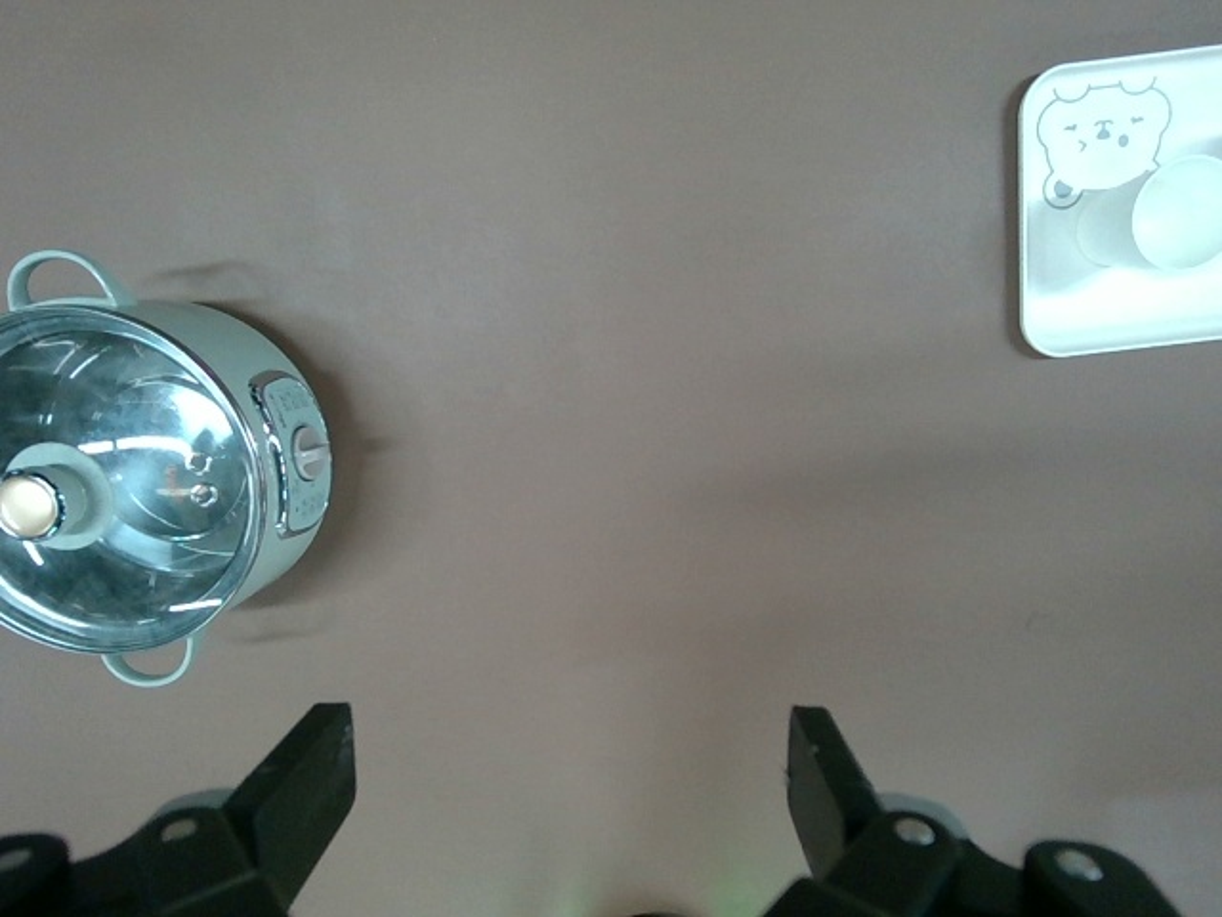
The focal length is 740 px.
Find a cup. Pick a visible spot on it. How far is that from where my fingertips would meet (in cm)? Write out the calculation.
Where the fingertips would meet: pixel (570, 746), depth: about 16.4 cm
Cup: pixel (1182, 214), depth: about 49.6 cm
Forward = object depth - fingertip depth = 49.6 - 16.4 = 33.2 cm
Right of the fingertips: about 39.3 cm
Down from the fingertips: about -23.2 cm
Straight-line distance = sqrt(forward^2 + right^2 + down^2) = sqrt(33.2^2 + 39.3^2 + (-23.2)^2) = 56.4 cm
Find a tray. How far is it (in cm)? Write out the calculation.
Position in the image: (1089, 316)
Edge pixels: (1119, 58), (1119, 348)
Size in the image = 348 - 58 = 290 px
True size: about 22.1 cm
Depth = focal length * true size / size in the image = 740 * 22.1 / 290 = 56.4 cm
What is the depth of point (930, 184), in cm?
58.5
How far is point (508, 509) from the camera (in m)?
0.64
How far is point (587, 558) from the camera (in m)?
0.65
